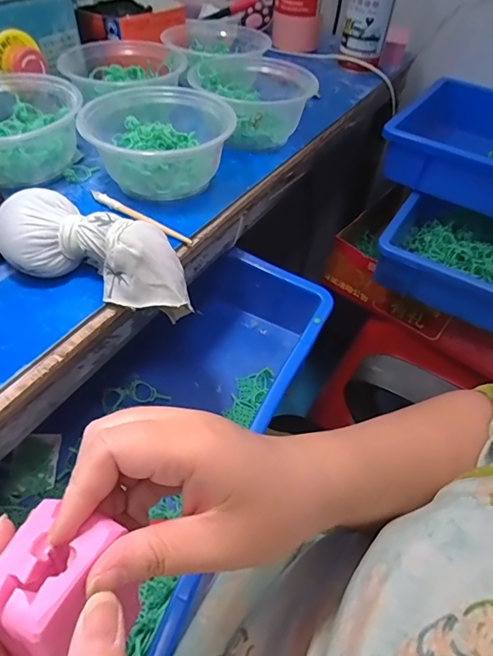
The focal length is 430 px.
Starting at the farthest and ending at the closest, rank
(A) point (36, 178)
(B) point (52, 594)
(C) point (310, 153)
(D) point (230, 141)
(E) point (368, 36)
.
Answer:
(E) point (368, 36)
(C) point (310, 153)
(D) point (230, 141)
(A) point (36, 178)
(B) point (52, 594)

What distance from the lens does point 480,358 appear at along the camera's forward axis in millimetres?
626

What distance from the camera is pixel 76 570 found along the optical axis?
0.507 ft

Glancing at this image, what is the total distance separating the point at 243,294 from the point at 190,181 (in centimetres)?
14.1

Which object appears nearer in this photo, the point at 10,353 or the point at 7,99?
the point at 10,353

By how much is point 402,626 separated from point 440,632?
0.01 meters

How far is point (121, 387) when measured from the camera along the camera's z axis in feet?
1.36

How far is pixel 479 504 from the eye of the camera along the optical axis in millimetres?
194

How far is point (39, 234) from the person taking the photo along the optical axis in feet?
0.97

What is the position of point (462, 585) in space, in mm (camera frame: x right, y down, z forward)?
(84, 100, 165)

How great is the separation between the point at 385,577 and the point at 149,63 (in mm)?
546

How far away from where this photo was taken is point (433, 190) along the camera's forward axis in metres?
0.62

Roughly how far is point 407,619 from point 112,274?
0.26 m

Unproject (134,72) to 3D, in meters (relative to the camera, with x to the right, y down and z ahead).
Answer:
(-0.129, -0.295, 0.491)

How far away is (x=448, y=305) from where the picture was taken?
0.56 meters

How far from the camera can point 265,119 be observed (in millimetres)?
439

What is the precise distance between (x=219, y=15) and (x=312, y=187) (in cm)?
41.1

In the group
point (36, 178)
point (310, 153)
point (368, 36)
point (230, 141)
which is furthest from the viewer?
point (368, 36)

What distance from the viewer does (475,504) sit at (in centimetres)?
19.5

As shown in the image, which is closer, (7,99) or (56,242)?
(56,242)

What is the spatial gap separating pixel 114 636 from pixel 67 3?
568 millimetres

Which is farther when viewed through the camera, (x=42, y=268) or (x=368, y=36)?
(x=368, y=36)

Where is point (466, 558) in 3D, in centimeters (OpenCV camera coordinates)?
(8.9, 9.3, 17.2)
